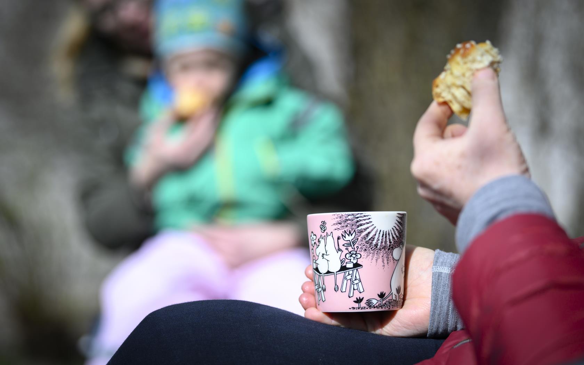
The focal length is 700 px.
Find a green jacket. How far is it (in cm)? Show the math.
Pixel: (254, 158)
Edge pixels: (152, 196), (343, 126)
Apparent size = √((343 − 152)² + (196 − 126)²) = 203 px
True size ≈ 33.2 cm
Depth = focal length × true size ÷ apparent size = 700 × 33.2 ÷ 203 = 114.5 cm
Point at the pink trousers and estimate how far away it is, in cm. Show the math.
Pixel: (189, 281)
Edge pixels: (102, 301), (308, 262)
Apparent size = √((308 − 102)² + (301 − 262)²) = 210 px
True size ≈ 28.8 cm
Depth = focal length × true size ÷ apparent size = 700 × 28.8 ÷ 210 = 96.0 cm
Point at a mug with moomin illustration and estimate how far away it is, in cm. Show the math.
Pixel: (357, 259)
Edge pixels: (354, 213), (362, 309)
Apparent size = √((362 − 354)² + (309 − 213)²) = 96 px
True size ≈ 8.1 cm
Depth = focal length × true size ÷ apparent size = 700 × 8.1 ÷ 96 = 59.1 cm
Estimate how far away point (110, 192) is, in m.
1.210
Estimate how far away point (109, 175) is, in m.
1.257
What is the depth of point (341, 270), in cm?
58.1
